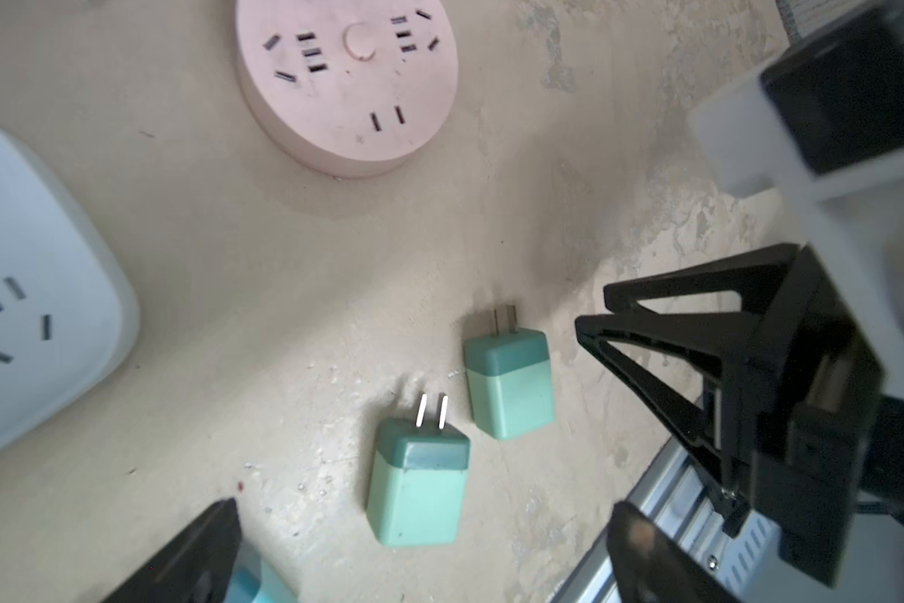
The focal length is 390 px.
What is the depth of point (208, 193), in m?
0.172
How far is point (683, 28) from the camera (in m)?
0.324
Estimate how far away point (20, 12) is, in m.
0.150
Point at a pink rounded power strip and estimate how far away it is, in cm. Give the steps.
Position in the image: (347, 60)
Edges: (238, 48), (458, 76)
Size in the image = sqrt((458 - 238)^2 + (76 - 48)^2) = 222 px
Physical size: about 9.8 cm
Depth = focal length * physical size / size in the image = 390 * 9.8 / 222 = 17.2 cm
